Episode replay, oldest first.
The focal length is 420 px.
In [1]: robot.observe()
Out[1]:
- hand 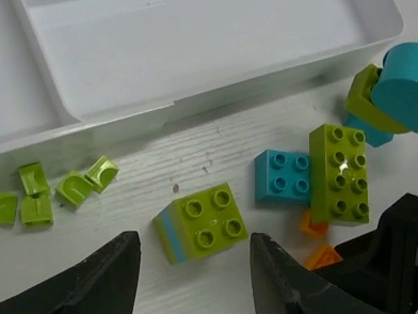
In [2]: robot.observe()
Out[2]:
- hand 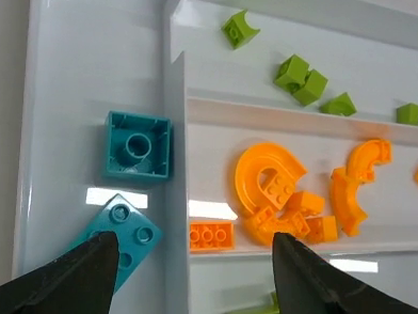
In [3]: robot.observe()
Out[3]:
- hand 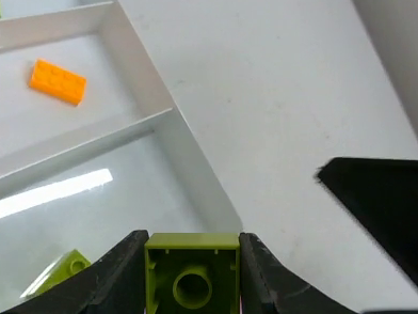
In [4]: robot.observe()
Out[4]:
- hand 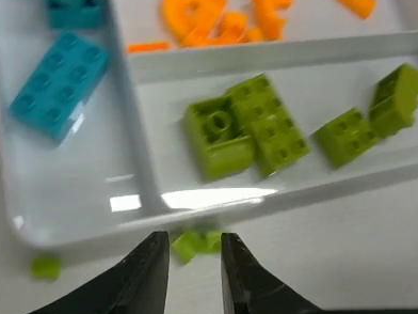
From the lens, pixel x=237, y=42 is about 31 centimeters away.
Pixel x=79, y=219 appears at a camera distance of 25 centimeters.
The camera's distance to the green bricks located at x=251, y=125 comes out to 28 centimeters.
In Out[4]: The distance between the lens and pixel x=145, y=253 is 12 centimeters.
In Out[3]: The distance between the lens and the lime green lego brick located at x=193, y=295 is 13 centimeters.
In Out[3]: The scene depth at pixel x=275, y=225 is 34 centimeters.
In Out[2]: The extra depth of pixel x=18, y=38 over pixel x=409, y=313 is 15 centimeters.
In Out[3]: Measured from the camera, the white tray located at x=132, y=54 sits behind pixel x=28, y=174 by 6 centimeters.
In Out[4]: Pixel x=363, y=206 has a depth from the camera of 31 centimeters.
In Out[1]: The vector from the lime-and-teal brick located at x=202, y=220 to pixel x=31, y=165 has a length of 10 centimeters.
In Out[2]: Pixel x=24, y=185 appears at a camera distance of 20 centimeters.
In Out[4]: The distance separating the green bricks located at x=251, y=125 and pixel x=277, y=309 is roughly 20 centimeters.
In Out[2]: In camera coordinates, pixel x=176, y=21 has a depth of 26 centimeters.
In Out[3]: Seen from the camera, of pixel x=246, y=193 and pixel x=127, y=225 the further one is pixel x=246, y=193.
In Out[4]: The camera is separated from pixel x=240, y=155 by 27 centimeters.
